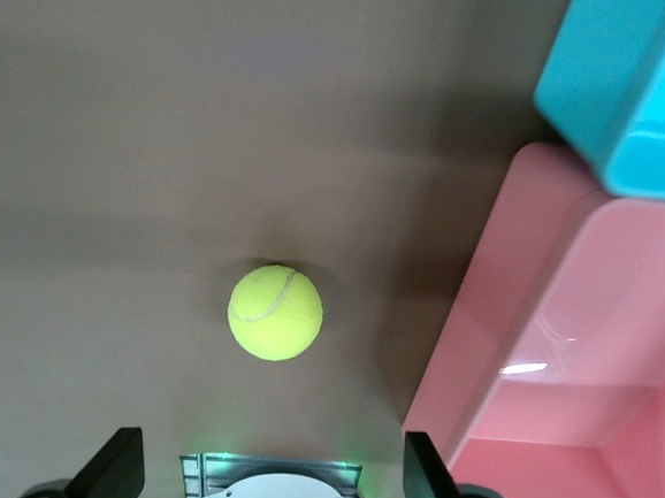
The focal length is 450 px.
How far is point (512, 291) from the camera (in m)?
0.255
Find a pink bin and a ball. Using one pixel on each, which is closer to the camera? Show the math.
Pink bin: at (563, 304), depth ≈ 34.9 cm
Ball: at (274, 311), depth ≈ 28.5 cm
Depths: 28.5 < 34.9
Answer: ball
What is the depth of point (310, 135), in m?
0.273
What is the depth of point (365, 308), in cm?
35.5
